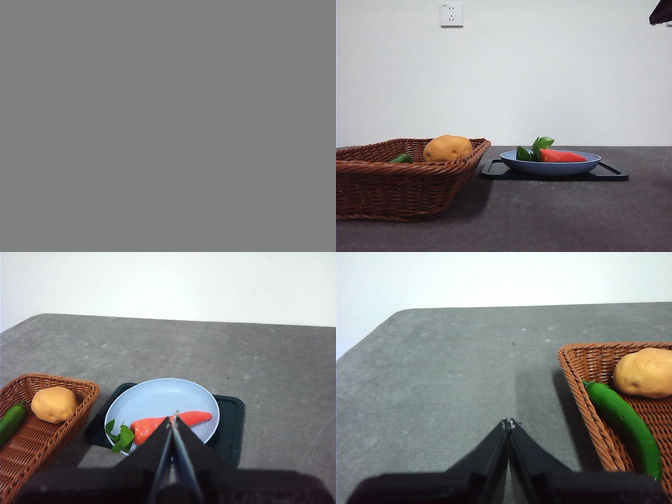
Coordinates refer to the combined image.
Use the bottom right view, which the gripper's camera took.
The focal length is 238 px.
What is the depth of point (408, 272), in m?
0.693
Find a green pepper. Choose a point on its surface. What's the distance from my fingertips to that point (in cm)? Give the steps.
Where the fingertips would meet: at (510, 435), depth ≈ 12.3 cm
Green pepper: at (624, 420), depth ≈ 25.3 cm
Forward = object depth − fingertip depth = 25.3 − 12.3 = 13.0 cm
Right of the fingertips ≈ 12.2 cm
Down from the fingertips ≈ 1.5 cm
Straight-line distance = √(forward² + right² + down²) = √(13.0² + 12.2² + 1.5²) = 17.9 cm
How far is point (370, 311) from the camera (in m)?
0.745
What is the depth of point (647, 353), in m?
0.309
